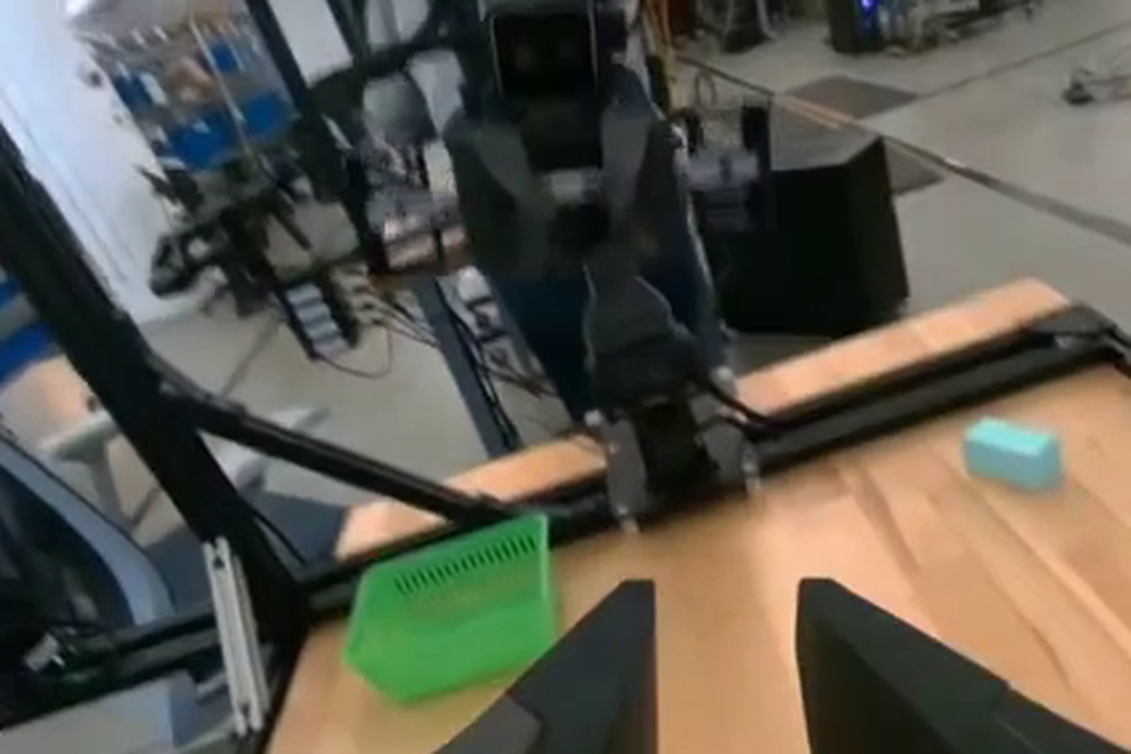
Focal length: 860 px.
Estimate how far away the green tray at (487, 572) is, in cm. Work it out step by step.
Real size ≈ 15.4 cm
Edges: (344, 650), (551, 581)
Size in the image = √((551 − 344)² + (650 − 581)²) = 218 px
Distance from the camera = focal length × real size / size in the image = 860 × 15.4 / 218 = 60.8 cm
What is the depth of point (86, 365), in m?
0.598
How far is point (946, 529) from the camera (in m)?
0.595
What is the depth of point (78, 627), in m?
0.784
